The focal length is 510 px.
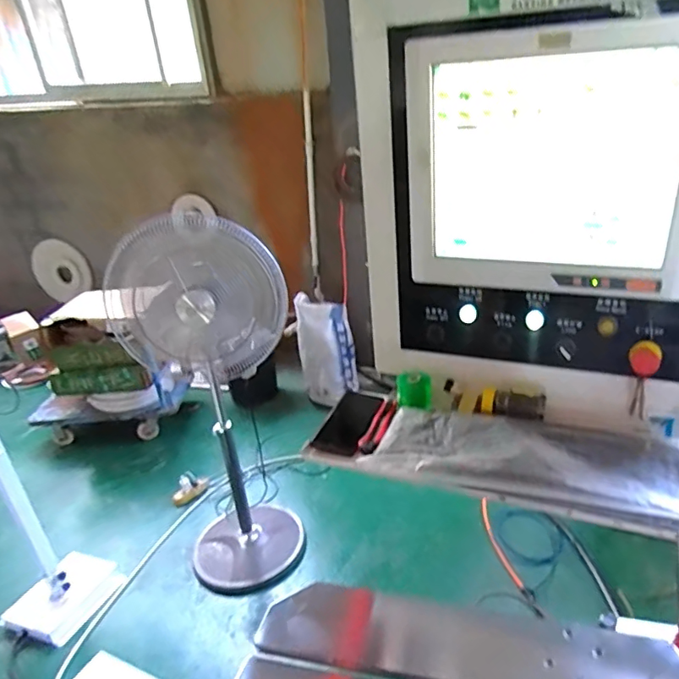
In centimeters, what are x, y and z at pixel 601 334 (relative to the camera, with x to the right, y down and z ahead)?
(41.6, -0.8, 76.5)

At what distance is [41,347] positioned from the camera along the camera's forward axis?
2.44 m

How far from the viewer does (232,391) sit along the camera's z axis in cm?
287.3

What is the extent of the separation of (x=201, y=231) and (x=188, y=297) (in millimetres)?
186

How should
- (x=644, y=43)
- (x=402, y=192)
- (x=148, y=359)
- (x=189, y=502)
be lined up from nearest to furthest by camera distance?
(x=644, y=43), (x=402, y=192), (x=189, y=502), (x=148, y=359)

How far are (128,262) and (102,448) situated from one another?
1447 mm

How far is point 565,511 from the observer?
0.63m

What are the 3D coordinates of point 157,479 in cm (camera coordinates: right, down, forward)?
(-81.0, 64.1, 238.3)

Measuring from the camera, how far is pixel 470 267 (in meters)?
0.83

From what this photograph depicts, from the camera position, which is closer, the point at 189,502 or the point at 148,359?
the point at 189,502

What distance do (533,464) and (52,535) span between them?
2.08m

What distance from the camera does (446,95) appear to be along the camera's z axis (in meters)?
0.75

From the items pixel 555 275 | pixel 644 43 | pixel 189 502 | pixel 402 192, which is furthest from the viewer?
pixel 189 502

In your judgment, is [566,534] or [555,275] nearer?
[555,275]

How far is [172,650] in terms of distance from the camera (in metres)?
1.67

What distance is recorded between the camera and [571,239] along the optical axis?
2.432ft

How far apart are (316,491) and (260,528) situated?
0.32 meters

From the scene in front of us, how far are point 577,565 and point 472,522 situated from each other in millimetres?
417

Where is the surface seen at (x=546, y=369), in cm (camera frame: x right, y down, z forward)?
(34.6, 5.1, 81.2)

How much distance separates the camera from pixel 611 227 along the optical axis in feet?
2.32

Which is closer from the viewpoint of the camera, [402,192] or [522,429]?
[522,429]

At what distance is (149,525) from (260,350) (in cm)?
104.5

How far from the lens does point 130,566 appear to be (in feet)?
6.27
